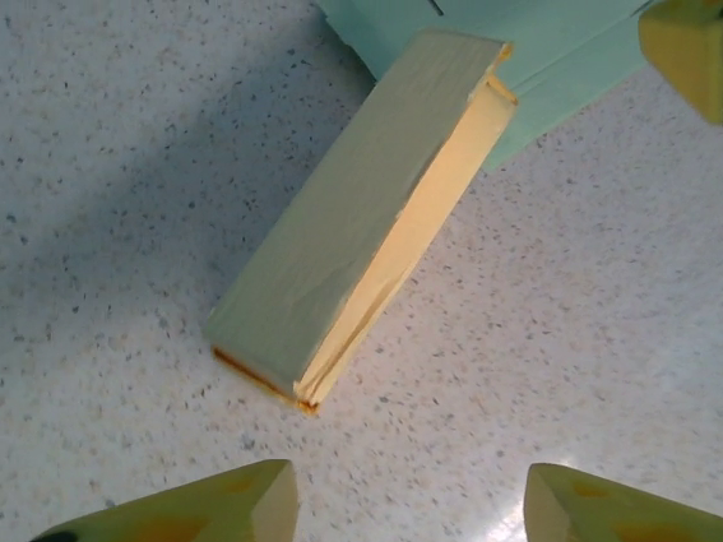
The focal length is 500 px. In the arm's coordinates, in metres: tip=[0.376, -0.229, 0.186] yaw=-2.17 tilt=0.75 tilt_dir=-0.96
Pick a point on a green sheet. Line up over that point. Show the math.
Green sheet: at (575, 45)
Spot straight below the gripper: (306, 441)
Error right in the image ≈ 0.173 m
Error up in the image ≈ 0.270 m
Image right, in the arm's axes = (cos(yaw), sin(yaw)) = (cos(-2.17), sin(-2.17)) = (-0.564, -0.826)
Image up, in the arm's axes = (-sin(yaw), cos(yaw)) = (0.826, -0.564)
Move = error right × image right + error up × image up = 0.173 × (-0.564, -0.826) + 0.270 × (0.826, -0.564) = (0.125, -0.295) m
New position = tip + move = (0.376, -0.229) + (0.125, -0.295) = (0.501, -0.524) m
Distance to move = √(0.125² + (-0.295)²) = 0.320 m
Lined up already (within 0.02 m)? 0.320 ≥ 0.02, so no
